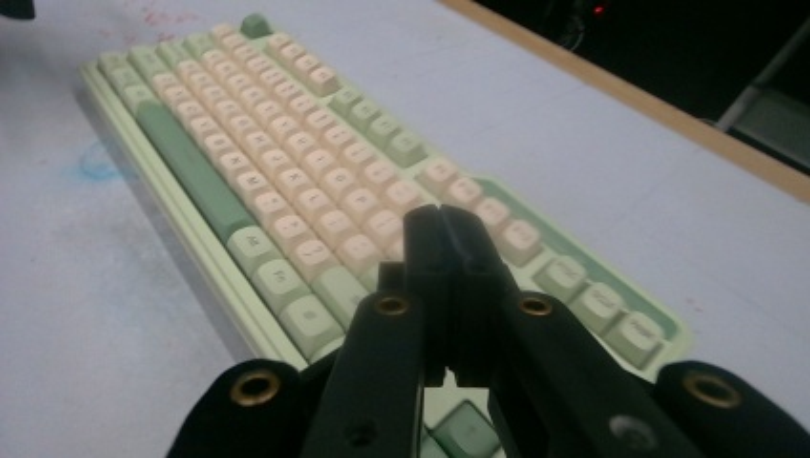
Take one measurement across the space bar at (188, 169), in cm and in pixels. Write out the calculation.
True size ~ 1.7 cm
Opposite edges: (176, 178), (204, 159)
Size in pixels = sqrt((204 - 176)**2 + (178 - 159)**2) = 34 px
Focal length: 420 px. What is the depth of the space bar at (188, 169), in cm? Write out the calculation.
Distance from the camera = focal length * true size / size in pixels = 420 * 1.7 / 34 = 21.0 cm
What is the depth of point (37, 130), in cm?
25.7
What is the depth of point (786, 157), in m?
1.270
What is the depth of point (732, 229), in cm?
29.1
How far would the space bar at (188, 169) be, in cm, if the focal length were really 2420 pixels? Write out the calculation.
Distance from the camera = focal length * true size / size in pixels = 2420 * 1.7 / 34 = 121.0 cm
